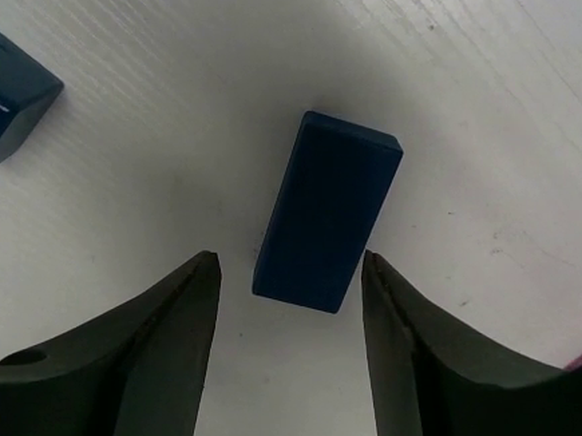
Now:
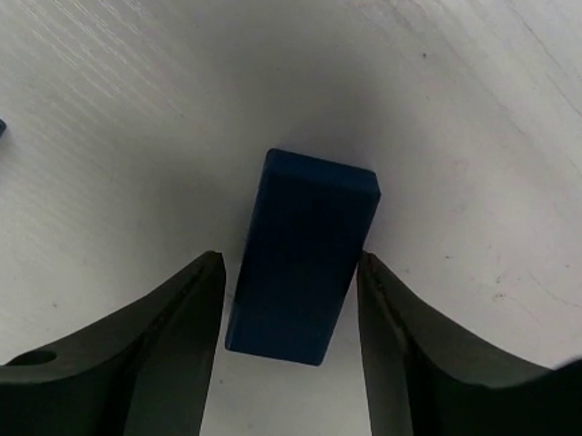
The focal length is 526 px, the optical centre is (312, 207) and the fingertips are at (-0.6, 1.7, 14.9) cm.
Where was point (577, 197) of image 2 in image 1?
[564, 160]
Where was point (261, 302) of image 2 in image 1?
[288, 248]
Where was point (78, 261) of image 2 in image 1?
[115, 212]
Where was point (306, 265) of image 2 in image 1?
[329, 213]
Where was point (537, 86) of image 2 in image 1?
[529, 58]
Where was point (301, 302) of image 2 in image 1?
[323, 248]
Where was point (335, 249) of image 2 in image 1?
[358, 200]
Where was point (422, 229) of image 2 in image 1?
[428, 186]
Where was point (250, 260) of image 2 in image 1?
[283, 206]
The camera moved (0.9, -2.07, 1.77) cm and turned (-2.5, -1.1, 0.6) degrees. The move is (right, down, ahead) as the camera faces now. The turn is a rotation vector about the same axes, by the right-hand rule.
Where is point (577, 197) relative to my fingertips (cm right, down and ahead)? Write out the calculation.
Same point in image 1: (564, 160)
Lens distortion: small
Corrected for the turn = (564, 160) rotated by (2.5, 1.1, -0.6) degrees = (577, 133)
Disparity in y = 133 - 197 = -64 px
Pixels from centre = 133 - 207 = -74 px
Depth = (focal length · move down - pixels from centre · move ahead) / disparity = (526 · (-2.07) - (-74) · 1.77) / (-64) = (-1088.82 - (-130.98)) / (-64) = -957.84 / (-64) = 15.0 cm
Right of the camera = (x - centre x) · depth / focal length = (577 - 312) · 15.0 / 526 = 7.6 cm
Down from the camera = (y - centre y) · depth / focal length = (197 - 207) · 15.0 / 526 = -0.3 cm
Offset = (right, down, depth) - fingertips = (7.6, -0.3, 15.0) - (-0.6, 1.7, 14.9) = (8.2, -2.0, 0.1) cm
Between the fingers? no
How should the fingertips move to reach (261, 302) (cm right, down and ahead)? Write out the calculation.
Same point in image 1: (288, 248)
Lens distortion: small
Corrected for the turn = (288, 248) rotated by (2.5, 1.1, -0.6) degrees = (298, 225)
Disparity in y = 225 - 302 = -77 px
Pixels from centre = 225 - 207 = 18 px
Depth = (focal length · move down - pixels from centre · move ahead) / disparity = (526 · (-2.07) - 18 · 1.77) / (-77) = (-1088.82 - 31.86) / (-77) = -1120.68 / (-77) = 14.6 cm
Right of the camera = (x - centre x) · depth / focal length = (261 - 312) · 14.6 / 526 = -1.4 cm
Down from the camera = (y - centre y) · depth / focal length = (302 - 207) · 14.6 / 526 = 2.6 cm
Offset = (right, down, depth) - fingertips = (-1.4, 2.6, 14.6) - (-0.6, 1.7, 14.9) = (-0.8, 0.9, -0.3) cm
Between the fingers? yes
